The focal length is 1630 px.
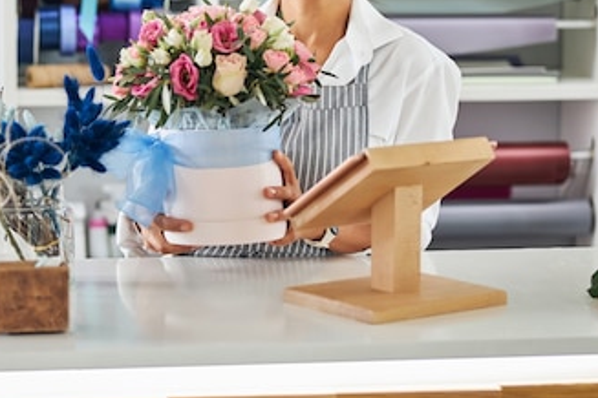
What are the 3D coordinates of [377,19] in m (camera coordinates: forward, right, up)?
(3.34, 0.16, 0.37)

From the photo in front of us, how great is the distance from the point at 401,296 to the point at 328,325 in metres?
0.18

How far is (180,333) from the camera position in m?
2.32

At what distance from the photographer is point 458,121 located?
15.8 ft

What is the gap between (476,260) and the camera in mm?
2942

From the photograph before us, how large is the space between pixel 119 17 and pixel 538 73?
46.4 inches

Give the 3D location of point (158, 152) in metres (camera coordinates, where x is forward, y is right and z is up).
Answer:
(2.68, -0.23, 0.08)

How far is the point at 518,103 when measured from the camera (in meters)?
4.91

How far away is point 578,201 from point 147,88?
87.9 inches

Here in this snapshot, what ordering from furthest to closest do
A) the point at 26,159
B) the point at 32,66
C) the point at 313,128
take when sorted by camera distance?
the point at 32,66 → the point at 313,128 → the point at 26,159

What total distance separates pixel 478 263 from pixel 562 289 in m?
0.24

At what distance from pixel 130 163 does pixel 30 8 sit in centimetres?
180

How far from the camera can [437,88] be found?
3.28 m

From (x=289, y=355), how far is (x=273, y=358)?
0.9 inches

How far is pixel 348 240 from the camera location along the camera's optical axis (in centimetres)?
304

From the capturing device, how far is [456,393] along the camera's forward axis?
234cm

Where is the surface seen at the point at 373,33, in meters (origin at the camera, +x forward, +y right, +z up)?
(3.31, 0.15, 0.33)

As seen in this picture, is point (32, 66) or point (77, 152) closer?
point (77, 152)

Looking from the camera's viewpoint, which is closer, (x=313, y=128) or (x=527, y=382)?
(x=527, y=382)

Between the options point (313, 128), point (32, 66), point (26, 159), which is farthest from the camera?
point (32, 66)

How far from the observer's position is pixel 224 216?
2.69 meters

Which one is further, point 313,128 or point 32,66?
point 32,66

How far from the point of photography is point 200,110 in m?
2.64
